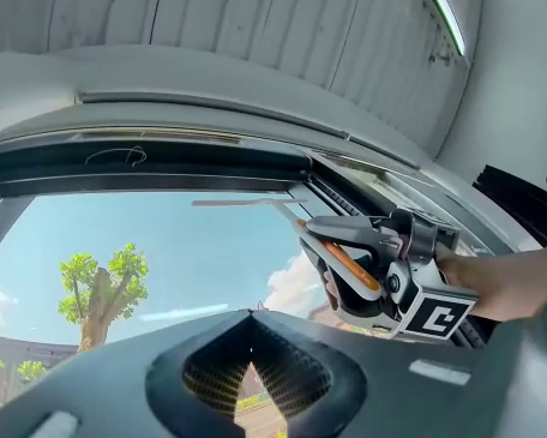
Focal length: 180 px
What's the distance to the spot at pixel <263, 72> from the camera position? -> around 37.9 in
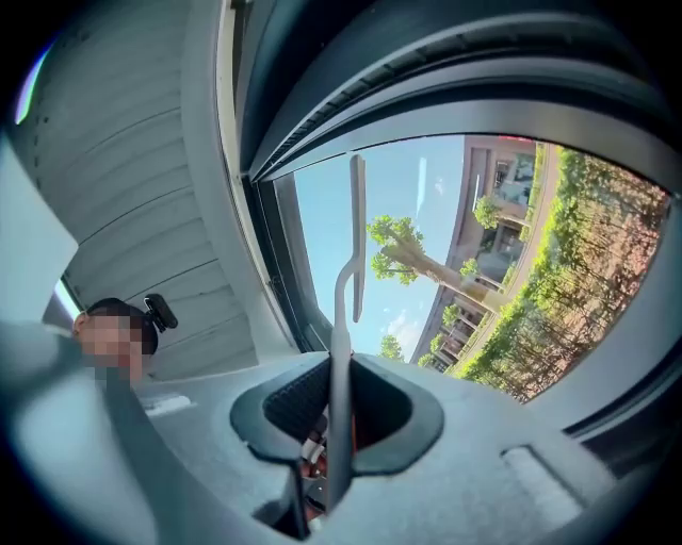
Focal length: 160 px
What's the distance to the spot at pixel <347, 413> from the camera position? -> around 3.2 in
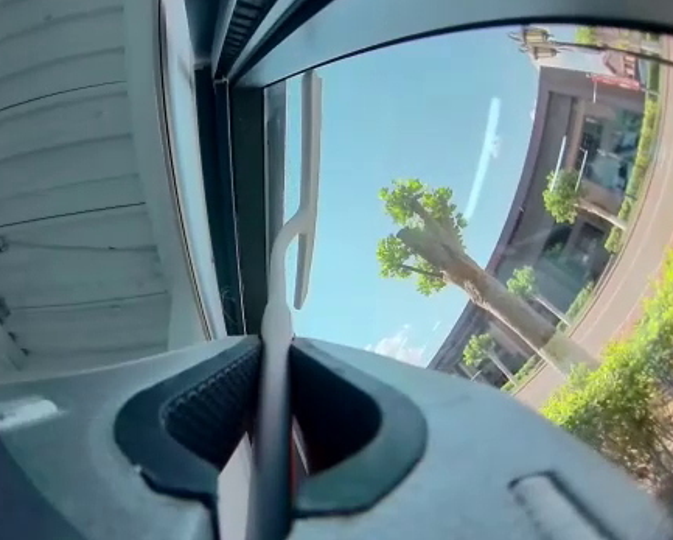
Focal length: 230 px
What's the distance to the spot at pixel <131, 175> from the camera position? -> around 34.4 in
